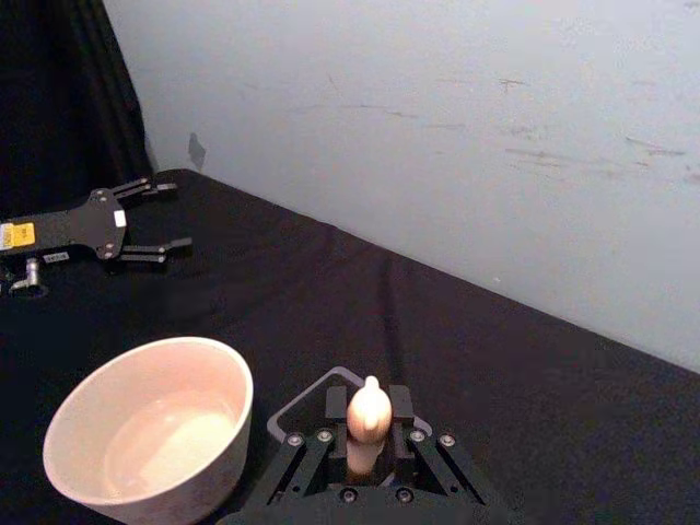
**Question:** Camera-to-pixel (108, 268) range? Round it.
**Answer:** Approximately 37 cm.

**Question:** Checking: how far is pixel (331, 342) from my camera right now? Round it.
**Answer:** I'd say 43 cm.

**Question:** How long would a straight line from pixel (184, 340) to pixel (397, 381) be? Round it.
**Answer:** Just about 18 cm.

